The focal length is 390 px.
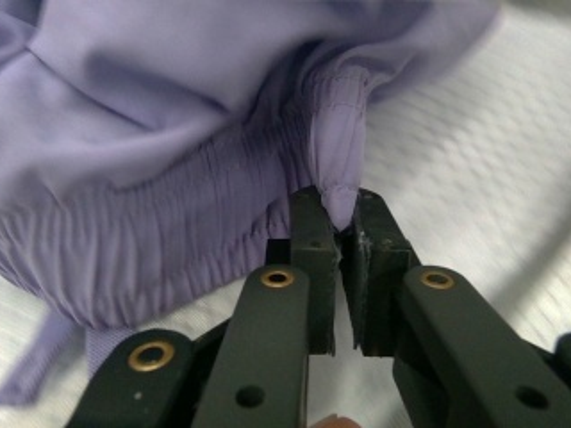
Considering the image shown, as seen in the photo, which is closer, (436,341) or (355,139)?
(436,341)

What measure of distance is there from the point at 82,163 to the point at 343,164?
6.6cm

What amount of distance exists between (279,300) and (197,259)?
43 millimetres

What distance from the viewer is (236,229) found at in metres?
0.11

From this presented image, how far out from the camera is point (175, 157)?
10.9cm

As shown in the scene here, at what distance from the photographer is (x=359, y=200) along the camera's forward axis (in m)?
0.10

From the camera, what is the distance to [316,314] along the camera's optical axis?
82 millimetres

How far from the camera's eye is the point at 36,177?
9.8cm

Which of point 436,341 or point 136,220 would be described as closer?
point 436,341

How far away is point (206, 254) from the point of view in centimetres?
10.5

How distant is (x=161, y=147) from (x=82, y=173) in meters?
0.02

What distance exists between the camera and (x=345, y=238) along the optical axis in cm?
9.0

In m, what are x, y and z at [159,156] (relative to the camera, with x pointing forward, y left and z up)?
(0.106, 0.034, 0.016)

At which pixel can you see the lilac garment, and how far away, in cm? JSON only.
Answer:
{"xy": [184, 134], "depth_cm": 10.8}

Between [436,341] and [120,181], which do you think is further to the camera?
[120,181]

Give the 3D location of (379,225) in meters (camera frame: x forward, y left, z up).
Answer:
(0.085, -0.021, -0.003)

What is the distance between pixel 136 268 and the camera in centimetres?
10.1

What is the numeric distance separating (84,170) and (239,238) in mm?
43
